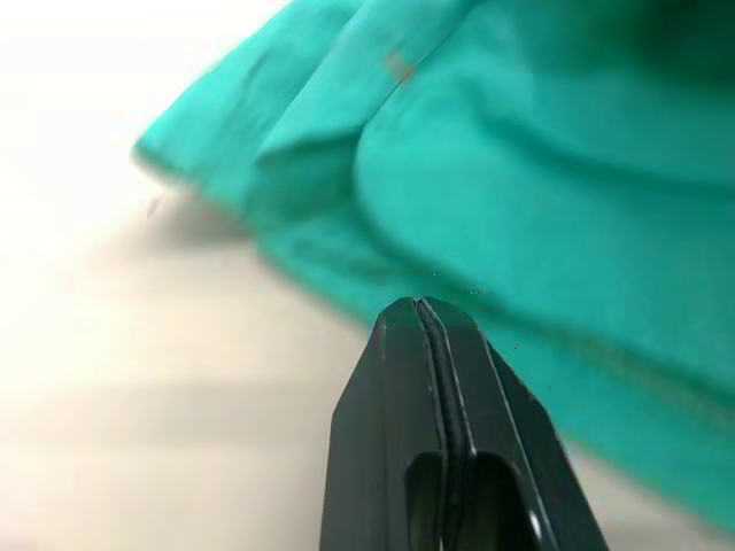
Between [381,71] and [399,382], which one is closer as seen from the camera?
[399,382]

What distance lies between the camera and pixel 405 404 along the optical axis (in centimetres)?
6.1

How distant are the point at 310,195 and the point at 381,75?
39 mm

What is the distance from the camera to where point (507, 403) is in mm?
64

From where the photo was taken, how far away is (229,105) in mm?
125

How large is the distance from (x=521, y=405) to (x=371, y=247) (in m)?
0.056

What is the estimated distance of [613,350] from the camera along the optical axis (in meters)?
0.093

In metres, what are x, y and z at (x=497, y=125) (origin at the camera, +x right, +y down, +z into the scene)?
(0.035, -0.040, 0.120)

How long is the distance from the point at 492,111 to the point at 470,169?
0.78 inches

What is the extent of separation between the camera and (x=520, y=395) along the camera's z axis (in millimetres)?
67

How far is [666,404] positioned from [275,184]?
3.96 inches

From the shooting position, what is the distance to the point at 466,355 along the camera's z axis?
0.227 ft

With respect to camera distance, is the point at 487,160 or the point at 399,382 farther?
the point at 487,160

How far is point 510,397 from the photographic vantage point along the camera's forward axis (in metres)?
0.065

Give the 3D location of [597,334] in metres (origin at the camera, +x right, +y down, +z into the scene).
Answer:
(0.048, 0.012, 0.094)

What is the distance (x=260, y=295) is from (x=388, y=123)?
5.6 centimetres

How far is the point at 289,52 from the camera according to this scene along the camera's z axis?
0.131 metres

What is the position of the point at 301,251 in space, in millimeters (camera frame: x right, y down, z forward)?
(-17, -6, 114)

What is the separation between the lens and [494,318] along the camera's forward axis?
98 mm

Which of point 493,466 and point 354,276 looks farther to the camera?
point 354,276

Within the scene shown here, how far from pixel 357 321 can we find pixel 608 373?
0.176 feet
